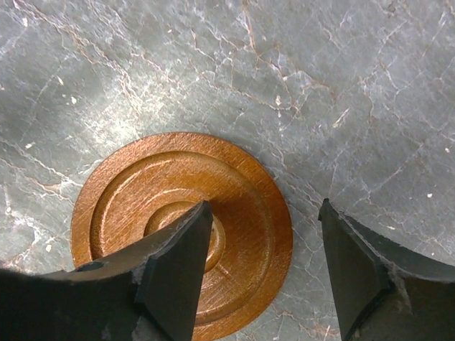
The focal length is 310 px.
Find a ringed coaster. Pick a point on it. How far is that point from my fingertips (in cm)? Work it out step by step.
Where the fingertips would meet: pixel (265, 208), depth ≈ 15.0 cm
Ringed coaster: pixel (172, 170), depth ≈ 15.4 cm
Forward = object depth - fingertip depth = 15.4 - 15.0 = 0.4 cm
Right of the fingertips ≈ -4.6 cm
Down from the fingertips ≈ -1.8 cm
Straight-line distance = √(forward² + right² + down²) = √(0.4² + (-4.6)² + (-1.8)²) = 5.0 cm
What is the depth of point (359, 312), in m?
0.088
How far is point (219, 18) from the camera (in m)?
0.151
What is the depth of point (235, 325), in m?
0.165
